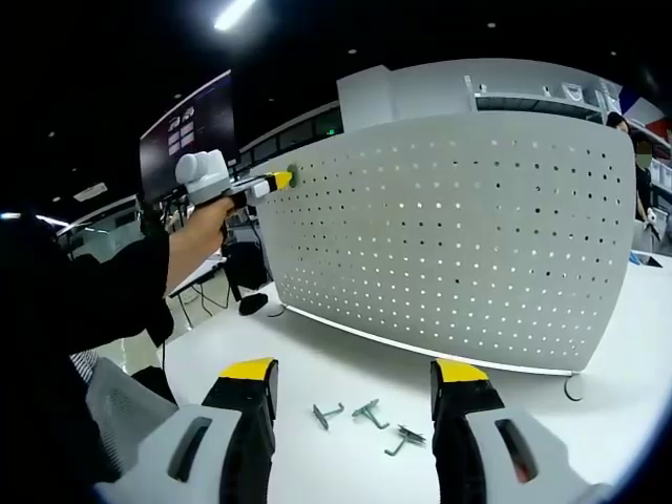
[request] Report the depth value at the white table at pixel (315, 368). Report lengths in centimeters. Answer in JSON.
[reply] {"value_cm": 36.3}
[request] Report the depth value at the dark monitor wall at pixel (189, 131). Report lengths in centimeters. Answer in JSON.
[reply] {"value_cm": 52.9}
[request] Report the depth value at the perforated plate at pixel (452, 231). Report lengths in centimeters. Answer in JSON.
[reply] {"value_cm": 26.1}
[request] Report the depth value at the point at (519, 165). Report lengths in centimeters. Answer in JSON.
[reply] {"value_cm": 18.0}
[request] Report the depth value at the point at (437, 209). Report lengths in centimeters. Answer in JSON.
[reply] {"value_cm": 26.2}
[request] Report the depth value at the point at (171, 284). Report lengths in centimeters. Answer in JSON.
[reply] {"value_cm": 22.7}
